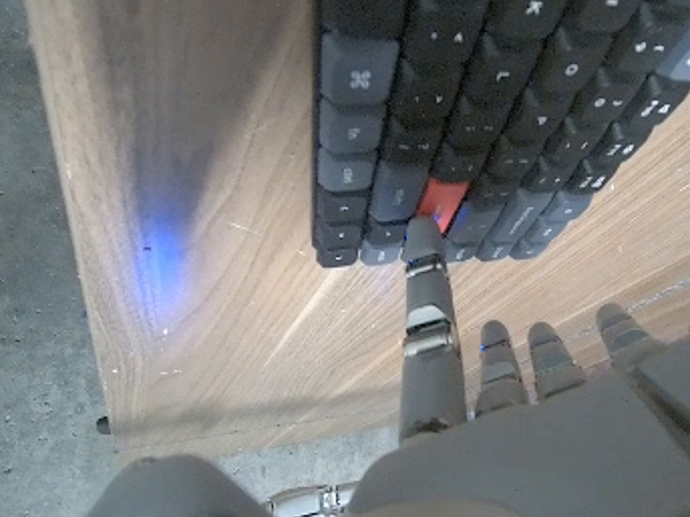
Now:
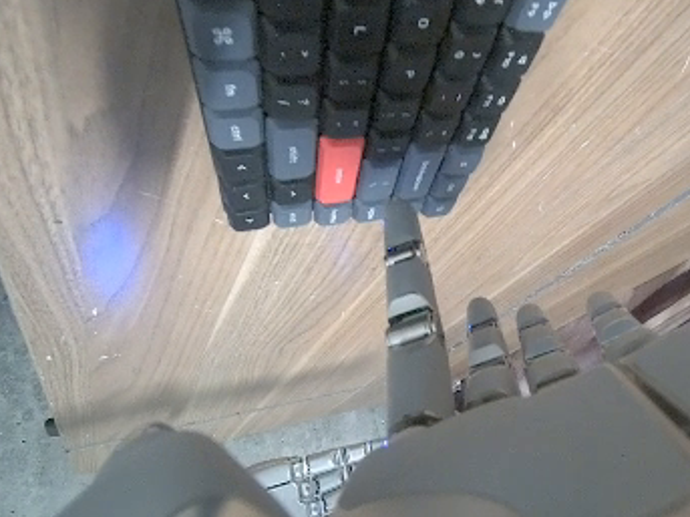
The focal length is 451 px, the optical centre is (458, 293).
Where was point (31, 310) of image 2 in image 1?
[106, 328]
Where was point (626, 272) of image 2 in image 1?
[687, 311]
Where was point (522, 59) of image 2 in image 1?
[663, 108]
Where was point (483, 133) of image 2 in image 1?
[598, 181]
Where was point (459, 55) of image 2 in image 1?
[599, 103]
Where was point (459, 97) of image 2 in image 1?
[585, 145]
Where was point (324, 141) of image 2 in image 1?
[432, 183]
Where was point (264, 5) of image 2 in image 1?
[410, 48]
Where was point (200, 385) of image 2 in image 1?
[249, 400]
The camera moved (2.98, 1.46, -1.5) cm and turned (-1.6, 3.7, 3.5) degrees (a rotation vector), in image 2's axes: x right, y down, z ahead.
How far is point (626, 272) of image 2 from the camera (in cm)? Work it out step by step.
Same point in image 1: (687, 311)
Lens distortion: small
Without the rotation = (687, 311) rotated by (1.6, -3.7, -3.5) degrees = (652, 285)
Parallax in x = 652 − 626 = 26 px
Pixels from centre = 652 − 458 = 194 px
Depth = (focal length × move right − pixels from centre × move ahead) / parallax = (451 × 2.98 − 194 × (-1.5)) / 26 = (1343.98 − (-291)) / 26 = 1634.98 / 26 = 62.9 cm
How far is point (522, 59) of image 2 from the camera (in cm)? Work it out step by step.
Same point in image 1: (663, 108)
Lens distortion: small, but non-square pixels can throw off triangulation
Estimated depth ≈ 15.9 cm
